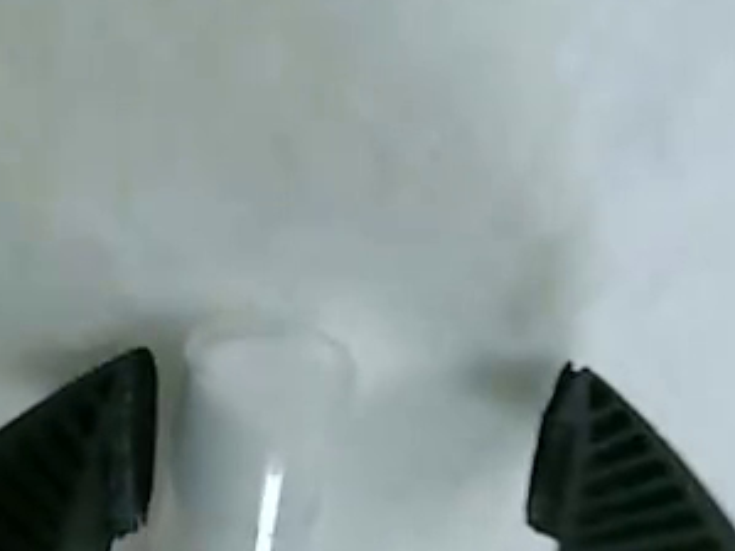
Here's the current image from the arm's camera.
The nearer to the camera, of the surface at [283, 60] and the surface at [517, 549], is the surface at [283, 60].
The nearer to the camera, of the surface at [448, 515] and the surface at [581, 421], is the surface at [581, 421].
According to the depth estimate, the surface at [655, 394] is 15.4 centimetres from the camera.
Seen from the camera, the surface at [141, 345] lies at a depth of 14.1 centimetres.
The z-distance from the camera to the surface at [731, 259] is 14.9 centimetres.
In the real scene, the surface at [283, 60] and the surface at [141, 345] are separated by 4.1 centimetres, point to point.
